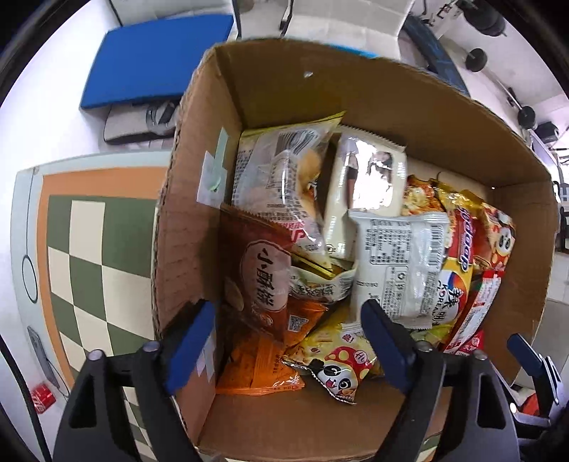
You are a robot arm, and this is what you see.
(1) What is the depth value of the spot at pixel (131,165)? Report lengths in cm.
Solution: 18.2
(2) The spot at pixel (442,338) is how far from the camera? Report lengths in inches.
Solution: 6.9
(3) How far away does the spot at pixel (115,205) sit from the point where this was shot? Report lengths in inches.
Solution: 7.1
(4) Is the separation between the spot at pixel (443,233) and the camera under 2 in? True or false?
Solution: False
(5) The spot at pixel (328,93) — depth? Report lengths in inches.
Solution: 4.9
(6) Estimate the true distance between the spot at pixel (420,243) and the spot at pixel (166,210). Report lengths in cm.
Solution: 15.7
